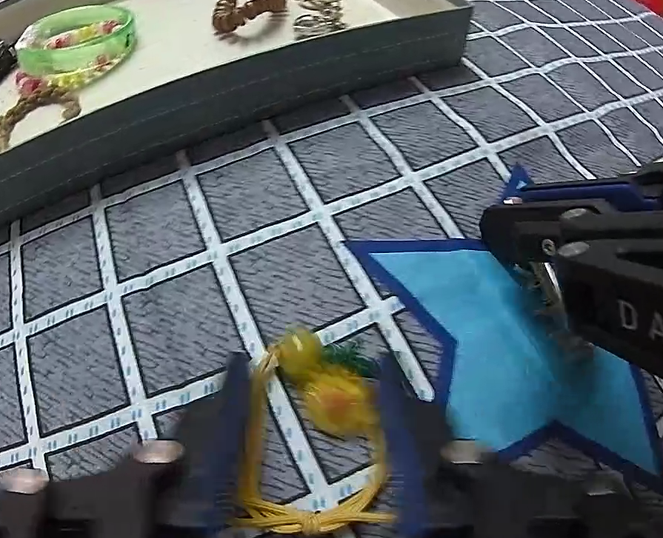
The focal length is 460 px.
Input: Give me the depth of pixel (651, 223). Reply in plain English.
Output: The depth is 8 cm.
Input: Between pixel (220, 511) and pixel (581, 104), which is nearer the lens? Reply in plain English.
Output: Pixel (220, 511) is nearer the lens.
Input: Looking at this photo, what's the depth of pixel (350, 131)? Reply in plain English.
Output: About 19 cm from the camera.
Input: What's the distance to pixel (555, 392) from the camera position? Reply in plain English.
Output: Around 13 cm.
Input: Tell me the distance between pixel (350, 131) and pixel (581, 104). Reply in plain English.
Output: My estimate is 13 cm.
Input: What's the z-distance of pixel (20, 183) from the camera? Reply in plain English.
Output: Its depth is about 15 cm.
